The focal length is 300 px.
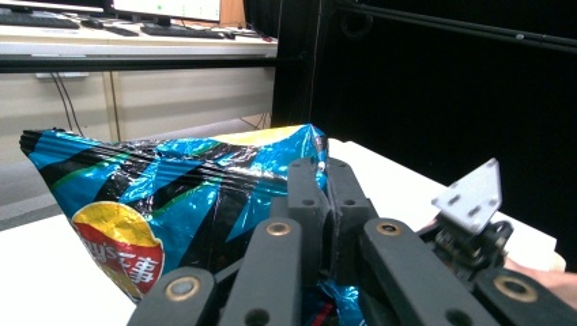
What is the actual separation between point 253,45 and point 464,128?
1194mm

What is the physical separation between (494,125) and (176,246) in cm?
135.4

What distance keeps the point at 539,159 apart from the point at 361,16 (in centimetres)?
95.4

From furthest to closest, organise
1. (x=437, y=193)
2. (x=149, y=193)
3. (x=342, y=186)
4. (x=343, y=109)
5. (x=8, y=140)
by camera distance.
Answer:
1. (x=343, y=109)
2. (x=8, y=140)
3. (x=437, y=193)
4. (x=149, y=193)
5. (x=342, y=186)

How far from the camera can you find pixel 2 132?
42.22 inches

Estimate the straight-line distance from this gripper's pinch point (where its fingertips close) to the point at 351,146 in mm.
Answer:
717

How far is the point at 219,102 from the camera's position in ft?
5.879

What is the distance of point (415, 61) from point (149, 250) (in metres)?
1.402

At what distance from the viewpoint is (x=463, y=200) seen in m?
0.287

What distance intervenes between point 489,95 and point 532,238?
2.488 ft

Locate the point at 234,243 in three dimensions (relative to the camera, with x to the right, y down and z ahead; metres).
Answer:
(-0.021, 0.031, 0.112)

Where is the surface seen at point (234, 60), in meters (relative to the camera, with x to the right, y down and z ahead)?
(-0.232, -0.443, 1.267)

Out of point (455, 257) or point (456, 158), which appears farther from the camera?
point (456, 158)

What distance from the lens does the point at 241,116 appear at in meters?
1.976

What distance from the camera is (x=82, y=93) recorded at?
47.53 inches

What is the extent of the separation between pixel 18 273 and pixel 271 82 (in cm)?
185.9

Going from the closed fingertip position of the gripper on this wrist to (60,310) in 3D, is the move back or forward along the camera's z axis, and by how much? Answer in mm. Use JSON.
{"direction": "forward", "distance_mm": 203}

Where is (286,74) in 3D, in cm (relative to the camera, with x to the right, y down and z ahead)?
(-1.2, -46.4, 153.2)

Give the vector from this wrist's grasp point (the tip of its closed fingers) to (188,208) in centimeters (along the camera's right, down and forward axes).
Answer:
(-4.8, 1.0, -0.1)

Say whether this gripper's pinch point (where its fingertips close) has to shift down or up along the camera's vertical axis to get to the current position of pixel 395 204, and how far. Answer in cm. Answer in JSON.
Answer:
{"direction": "down", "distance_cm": 7.6}

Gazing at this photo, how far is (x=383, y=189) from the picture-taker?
0.640 meters

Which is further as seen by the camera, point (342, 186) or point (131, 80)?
point (131, 80)

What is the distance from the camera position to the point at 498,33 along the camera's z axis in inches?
42.16

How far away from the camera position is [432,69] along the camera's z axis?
1249 mm

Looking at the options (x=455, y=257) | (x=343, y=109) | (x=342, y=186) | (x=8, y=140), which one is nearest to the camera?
(x=342, y=186)

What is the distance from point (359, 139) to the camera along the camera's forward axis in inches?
61.62
